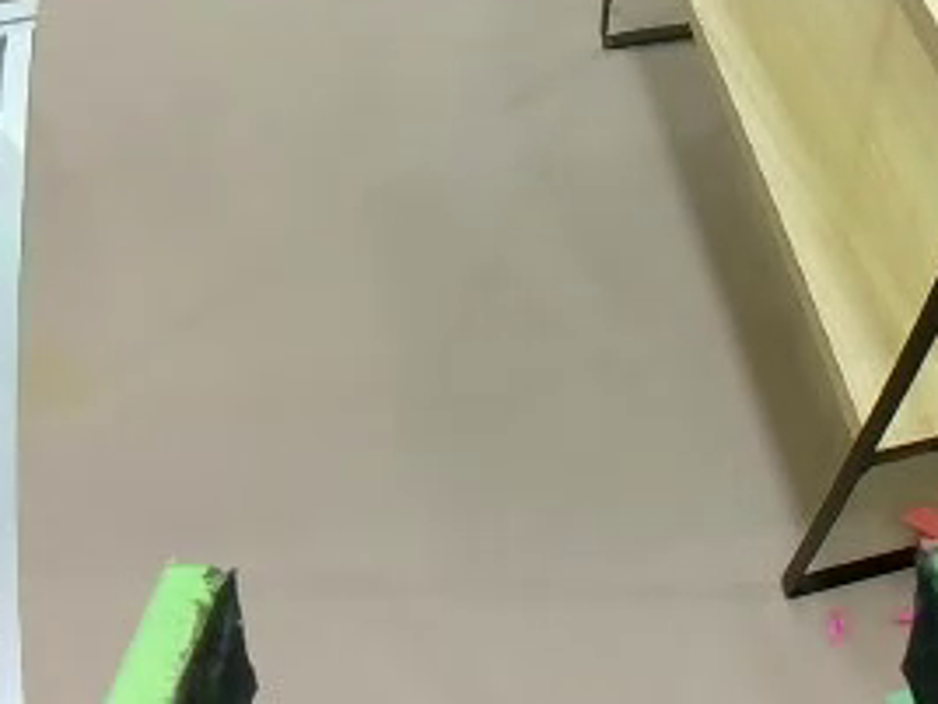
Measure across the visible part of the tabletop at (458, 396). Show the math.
Actual span ~ 41.7 cm
Edge pixels: (21, 466), (747, 351)
Apparent span = sqrt((747 - 21)**2 + (466 - 351)**2) = 735 px
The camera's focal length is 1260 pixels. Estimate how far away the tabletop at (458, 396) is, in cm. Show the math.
Depth = focal length * actual span / apparent span = 1260 * 41.7 / 735 = 71.5 cm
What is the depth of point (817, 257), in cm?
55.2
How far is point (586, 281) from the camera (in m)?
0.739
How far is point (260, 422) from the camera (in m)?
0.683
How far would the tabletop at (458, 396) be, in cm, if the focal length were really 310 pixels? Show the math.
Depth = focal length * actual span / apparent span = 310 * 41.7 / 735 = 17.6 cm
